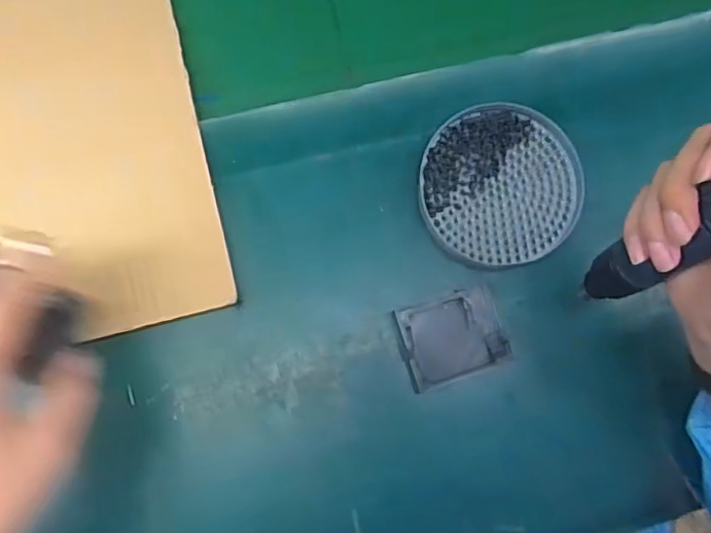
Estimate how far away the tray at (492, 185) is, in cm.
43.1
